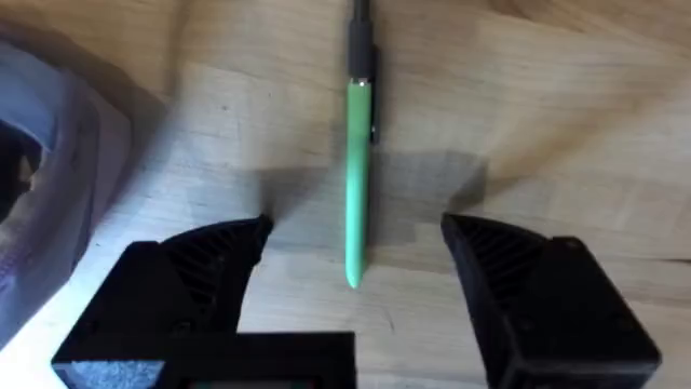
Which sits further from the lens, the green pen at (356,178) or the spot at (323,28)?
Looks like the green pen at (356,178).
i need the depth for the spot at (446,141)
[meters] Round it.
The depth is 0.19 m.
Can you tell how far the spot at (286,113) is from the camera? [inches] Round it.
Around 7 in.
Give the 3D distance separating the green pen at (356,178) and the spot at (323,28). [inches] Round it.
Estimated: 3 in.
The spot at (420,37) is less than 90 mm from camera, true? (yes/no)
no
